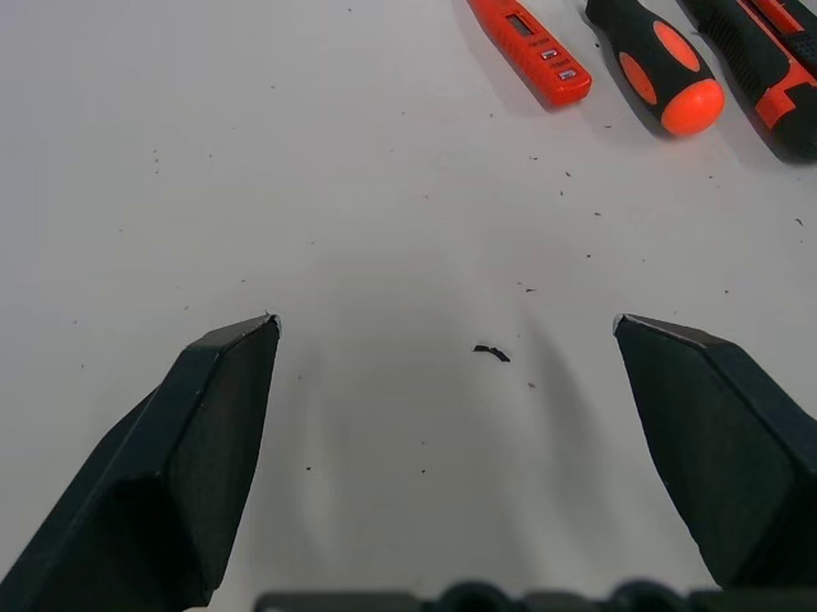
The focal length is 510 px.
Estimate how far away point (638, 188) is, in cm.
18.1
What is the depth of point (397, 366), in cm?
15.5
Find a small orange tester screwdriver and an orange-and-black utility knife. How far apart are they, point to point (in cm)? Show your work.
Small orange tester screwdriver: at (529, 45), depth ≈ 20.4 cm
Orange-and-black utility knife: at (767, 64), depth ≈ 19.0 cm
Difference in the image plane ≈ 8.9 cm
Depth difference = 20.4 − 19.0 = 1.4 cm
Distance = √(difference in the image plane² + depth difference²) = √(8.9² + 1.4²) = 9.0 cm
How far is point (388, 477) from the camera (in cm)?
14.2
